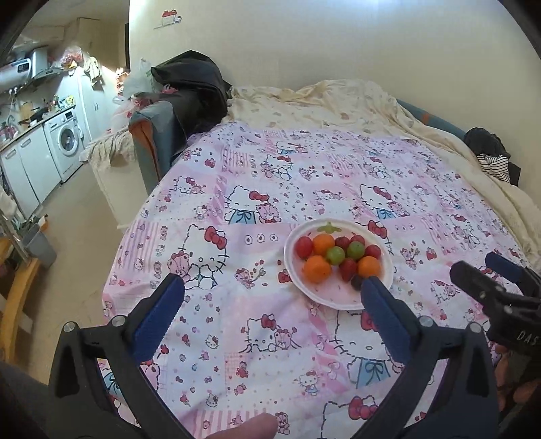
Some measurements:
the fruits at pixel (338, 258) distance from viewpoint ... 31.9 centimetres
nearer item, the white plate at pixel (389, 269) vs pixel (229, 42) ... The white plate at pixel (389, 269)
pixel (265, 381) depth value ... 19.1 centimetres
